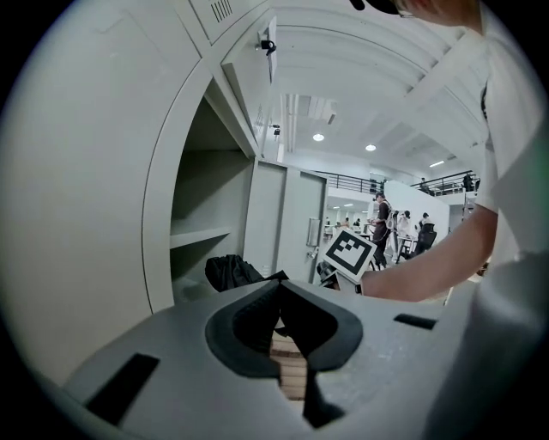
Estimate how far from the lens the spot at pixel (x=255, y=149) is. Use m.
0.322 metres
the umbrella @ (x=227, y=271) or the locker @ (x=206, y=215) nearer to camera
the umbrella
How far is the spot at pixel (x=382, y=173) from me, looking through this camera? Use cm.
473.0 centimetres
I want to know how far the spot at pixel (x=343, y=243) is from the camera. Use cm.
17.7 centimetres
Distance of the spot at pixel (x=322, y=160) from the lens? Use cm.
541.2 centimetres
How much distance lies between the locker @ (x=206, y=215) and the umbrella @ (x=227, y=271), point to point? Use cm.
23.3 centimetres
